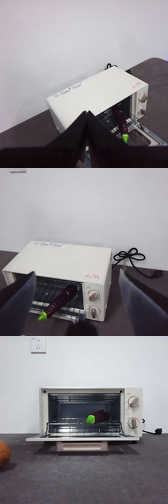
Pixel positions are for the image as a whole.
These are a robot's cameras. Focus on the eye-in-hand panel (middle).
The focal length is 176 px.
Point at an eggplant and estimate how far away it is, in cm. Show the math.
Pixel: (57, 301)
Endpoints: (43, 319), (76, 285)
Size in pixels = sqrt((76 - 43)^2 + (319 - 285)^2) = 47 px
Real size: about 15.5 cm
Depth = focal length * real size / size in pixels = 176 * 15.5 / 47 = 58.0 cm
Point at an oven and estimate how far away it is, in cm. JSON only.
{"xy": [62, 262], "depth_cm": 63.3}
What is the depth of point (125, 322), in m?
0.639
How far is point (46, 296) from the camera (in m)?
0.721
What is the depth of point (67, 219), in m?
0.887
